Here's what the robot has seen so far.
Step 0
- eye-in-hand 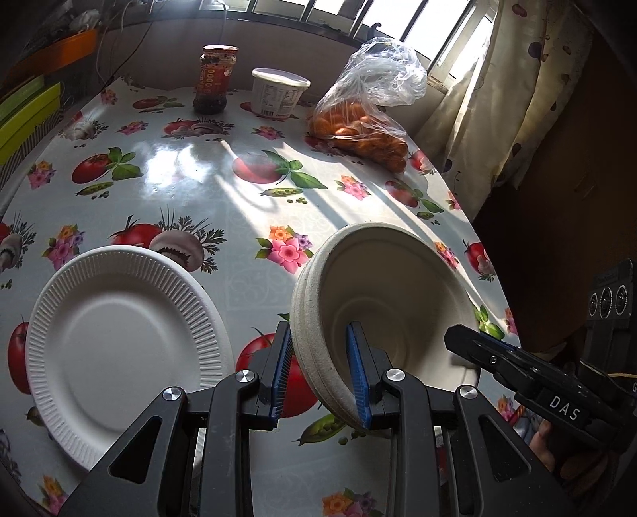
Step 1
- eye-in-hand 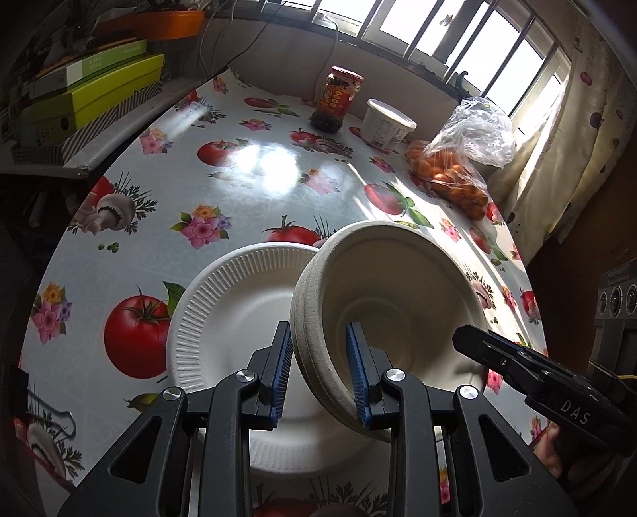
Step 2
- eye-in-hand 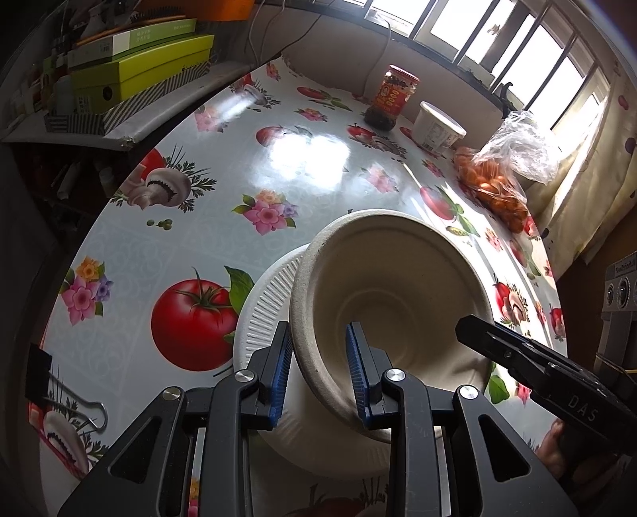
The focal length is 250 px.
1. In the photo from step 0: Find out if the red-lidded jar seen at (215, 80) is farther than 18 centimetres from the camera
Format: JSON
{"estimate": true}
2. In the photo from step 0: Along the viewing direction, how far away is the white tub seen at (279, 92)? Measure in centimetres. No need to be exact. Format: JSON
{"estimate_cm": 36}
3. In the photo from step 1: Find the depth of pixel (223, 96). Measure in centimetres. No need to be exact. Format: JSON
{"estimate_cm": 39}
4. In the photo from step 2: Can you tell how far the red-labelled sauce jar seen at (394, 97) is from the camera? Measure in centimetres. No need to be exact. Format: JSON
{"estimate_cm": 36}
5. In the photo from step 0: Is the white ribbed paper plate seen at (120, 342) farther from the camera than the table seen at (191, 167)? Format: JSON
{"estimate": false}
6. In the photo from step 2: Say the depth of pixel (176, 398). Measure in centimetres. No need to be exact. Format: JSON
{"estimate_cm": 6}
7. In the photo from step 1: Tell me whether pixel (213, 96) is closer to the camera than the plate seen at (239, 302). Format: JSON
{"estimate": false}
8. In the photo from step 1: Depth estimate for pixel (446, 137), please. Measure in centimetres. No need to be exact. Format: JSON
{"estimate_cm": 40}
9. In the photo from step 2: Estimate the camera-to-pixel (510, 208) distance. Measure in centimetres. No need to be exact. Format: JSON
{"estimate_cm": 40}
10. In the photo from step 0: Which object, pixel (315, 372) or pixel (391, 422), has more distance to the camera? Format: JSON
{"estimate": "pixel (315, 372)"}
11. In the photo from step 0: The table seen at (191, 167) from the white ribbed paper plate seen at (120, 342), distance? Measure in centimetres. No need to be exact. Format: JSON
{"estimate_cm": 23}
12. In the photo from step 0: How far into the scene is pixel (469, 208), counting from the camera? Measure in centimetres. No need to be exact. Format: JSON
{"estimate_cm": 56}
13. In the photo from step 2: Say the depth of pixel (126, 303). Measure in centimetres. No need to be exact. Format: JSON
{"estimate_cm": 14}
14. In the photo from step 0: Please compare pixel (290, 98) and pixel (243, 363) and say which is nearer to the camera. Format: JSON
{"estimate": "pixel (243, 363)"}
